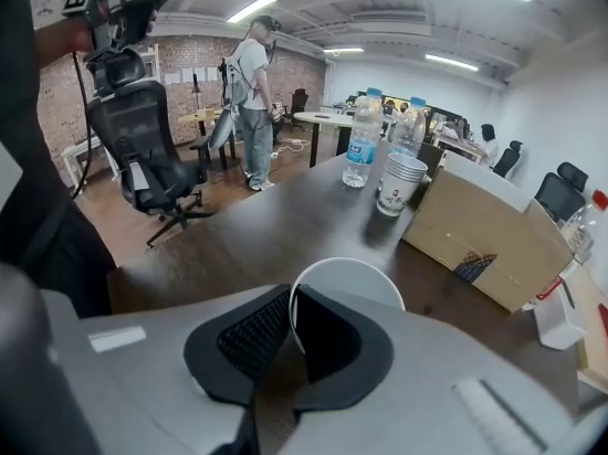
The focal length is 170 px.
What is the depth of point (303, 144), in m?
3.38
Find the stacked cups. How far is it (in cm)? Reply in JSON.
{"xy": [397, 186], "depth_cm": 26.4}
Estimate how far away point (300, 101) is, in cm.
408.1
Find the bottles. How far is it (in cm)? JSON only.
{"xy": [364, 146], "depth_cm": 32.8}
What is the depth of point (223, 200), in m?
1.64
